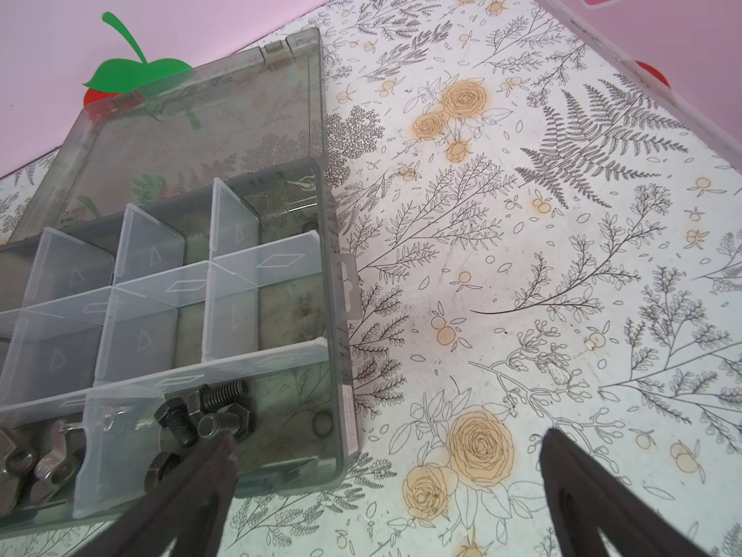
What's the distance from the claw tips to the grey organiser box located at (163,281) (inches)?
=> approx. 8.1 inches
